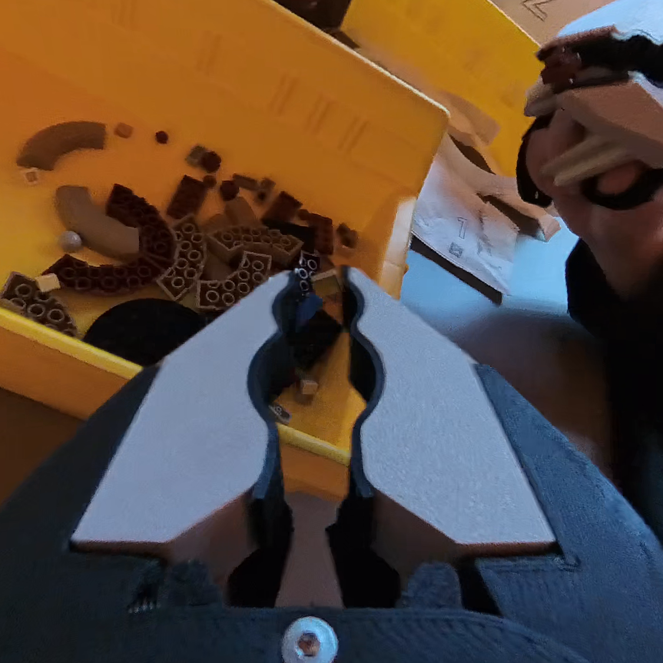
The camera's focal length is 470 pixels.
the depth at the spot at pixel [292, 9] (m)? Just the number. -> 0.355
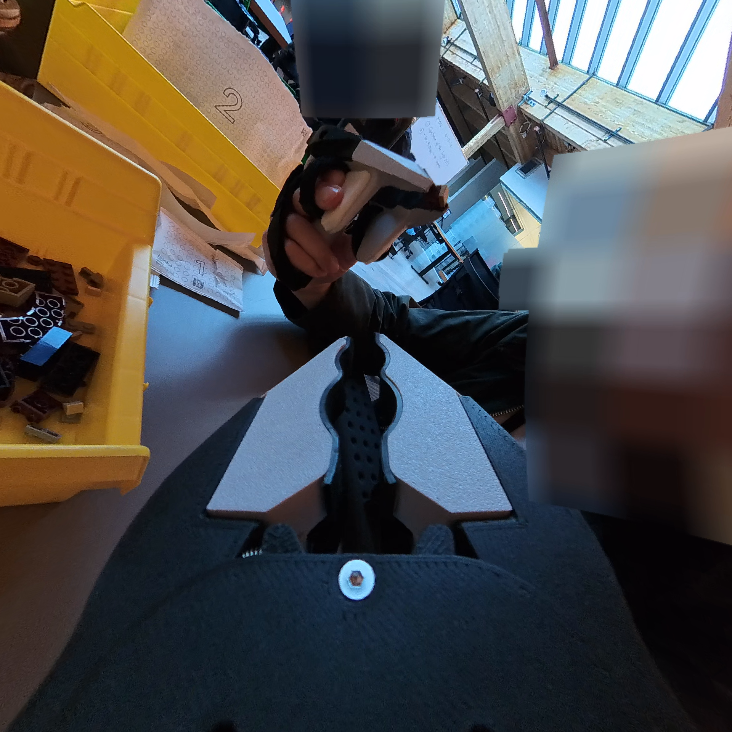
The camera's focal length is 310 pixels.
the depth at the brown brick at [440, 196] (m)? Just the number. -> 0.174
